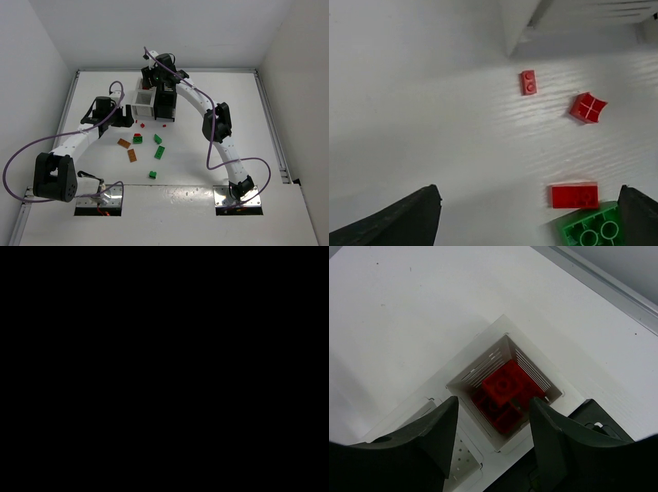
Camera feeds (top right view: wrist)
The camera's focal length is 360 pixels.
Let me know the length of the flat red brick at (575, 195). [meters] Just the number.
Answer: 0.035
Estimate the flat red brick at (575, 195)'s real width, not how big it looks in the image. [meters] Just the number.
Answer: 0.018
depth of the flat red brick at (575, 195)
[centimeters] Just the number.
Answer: 25.0
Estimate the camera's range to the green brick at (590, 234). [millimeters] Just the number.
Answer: 249
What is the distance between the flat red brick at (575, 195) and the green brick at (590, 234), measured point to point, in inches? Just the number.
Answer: 1.2
